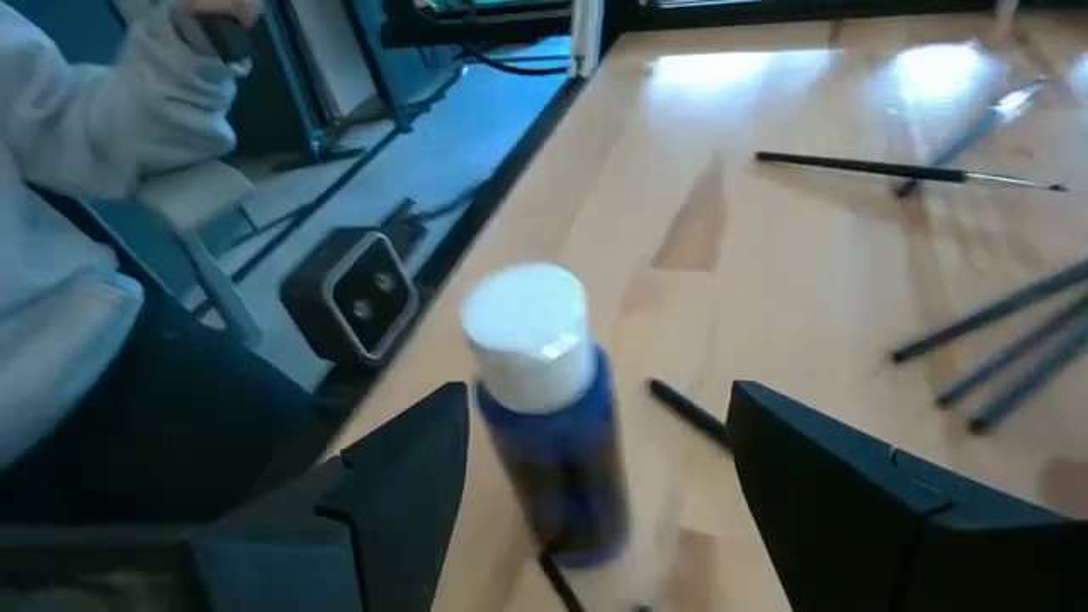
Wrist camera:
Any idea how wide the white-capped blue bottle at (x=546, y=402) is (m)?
Close to 0.030 meters.
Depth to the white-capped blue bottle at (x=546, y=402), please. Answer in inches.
Close to 4.7 inches.
